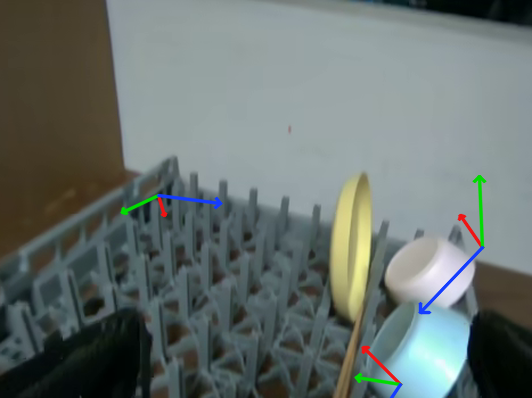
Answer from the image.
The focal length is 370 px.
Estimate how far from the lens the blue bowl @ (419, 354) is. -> Approx. 30.9 cm.
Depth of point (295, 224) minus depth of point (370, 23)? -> Approx. 11.2 cm.
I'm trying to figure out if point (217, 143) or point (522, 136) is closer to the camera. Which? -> Point (522, 136).
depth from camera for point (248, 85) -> Approx. 63.9 cm.
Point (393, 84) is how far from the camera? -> Approx. 56.0 cm.
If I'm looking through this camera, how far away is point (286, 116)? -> Approx. 64.0 cm.
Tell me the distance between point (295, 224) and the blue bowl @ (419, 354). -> Approx. 36.1 cm.
